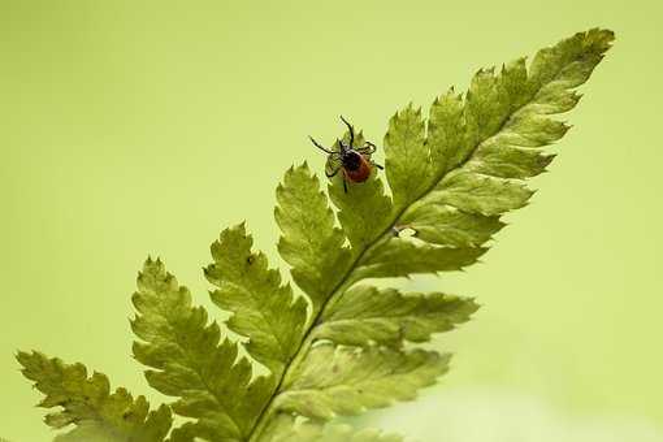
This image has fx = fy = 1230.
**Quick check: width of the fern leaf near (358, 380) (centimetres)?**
My estimate is 0.5 cm.

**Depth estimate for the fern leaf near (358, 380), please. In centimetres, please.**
That's 10.2 cm.

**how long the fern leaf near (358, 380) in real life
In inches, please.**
I'd put the fern leaf near (358, 380) at 0.6 in.

